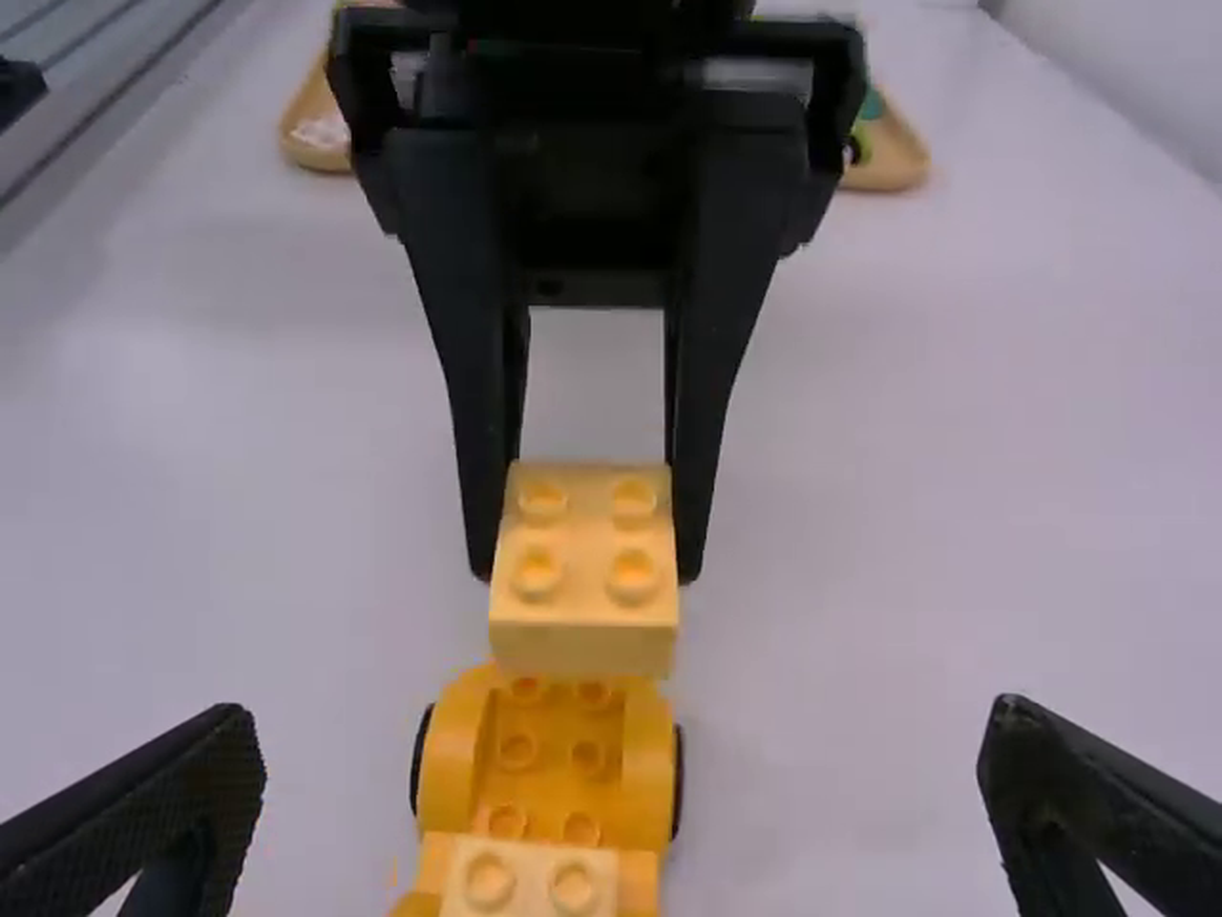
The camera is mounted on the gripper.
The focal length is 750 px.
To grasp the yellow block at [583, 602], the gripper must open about 3.2 centimeters.
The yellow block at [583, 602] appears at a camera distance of 12.8 centimeters.
